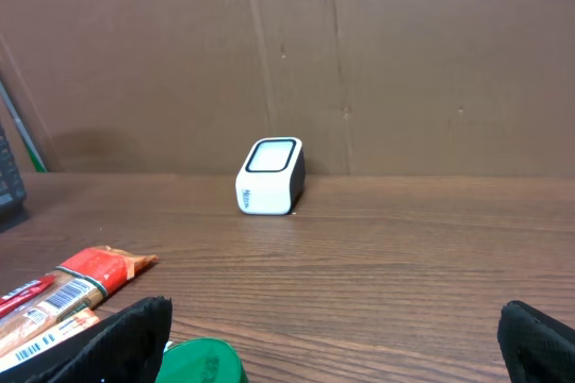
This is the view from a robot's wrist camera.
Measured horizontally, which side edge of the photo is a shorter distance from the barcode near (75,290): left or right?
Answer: left
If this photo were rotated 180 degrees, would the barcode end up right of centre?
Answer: yes
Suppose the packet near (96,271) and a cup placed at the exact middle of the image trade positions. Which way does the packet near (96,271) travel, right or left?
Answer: right
